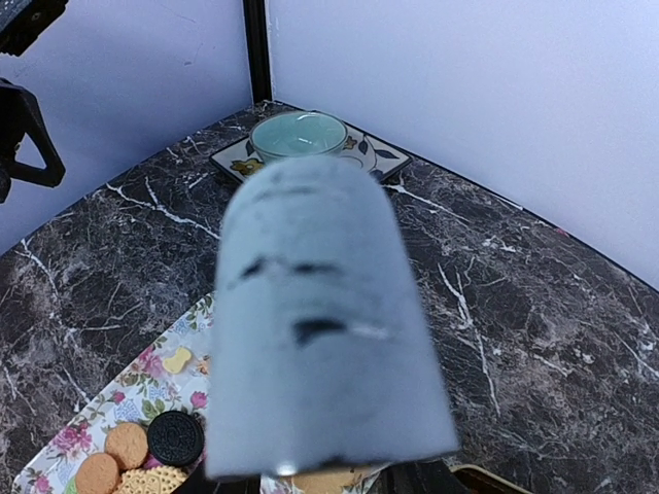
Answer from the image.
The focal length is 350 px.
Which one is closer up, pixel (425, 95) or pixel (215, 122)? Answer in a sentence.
When pixel (425, 95) and pixel (215, 122) are compared by distance to the camera, the closer is pixel (425, 95).
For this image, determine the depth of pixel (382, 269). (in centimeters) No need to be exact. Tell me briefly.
From the lens, pixel (382, 269) is about 9 cm away.
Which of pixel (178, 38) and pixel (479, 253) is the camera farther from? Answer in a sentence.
Comparing pixel (178, 38) with pixel (479, 253), the object at greater depth is pixel (178, 38).
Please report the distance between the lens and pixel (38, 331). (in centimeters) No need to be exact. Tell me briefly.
The scene depth at pixel (38, 331) is 30 cm.
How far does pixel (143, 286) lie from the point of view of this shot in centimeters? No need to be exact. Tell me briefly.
The picture puts pixel (143, 286) at a depth of 34 cm.
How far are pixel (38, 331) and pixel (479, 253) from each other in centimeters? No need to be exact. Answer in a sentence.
Measured point to point, pixel (38, 331) and pixel (479, 253) are 50 cm apart.
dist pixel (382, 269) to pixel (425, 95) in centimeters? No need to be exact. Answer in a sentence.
The direct distance between pixel (382, 269) and pixel (425, 95) works out to 46 cm.
